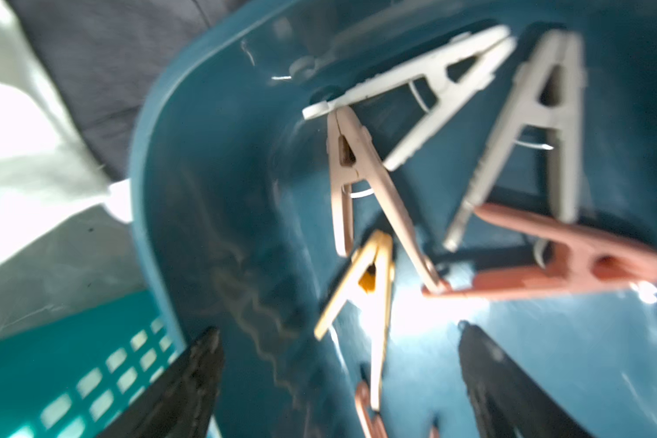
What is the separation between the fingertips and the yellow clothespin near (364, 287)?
The separation between the fingertips and the yellow clothespin near (364, 287) measures 3.6 cm.
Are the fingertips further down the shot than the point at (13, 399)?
No.
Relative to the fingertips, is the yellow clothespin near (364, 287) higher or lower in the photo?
In the photo, the yellow clothespin near (364, 287) appears higher than the fingertips.
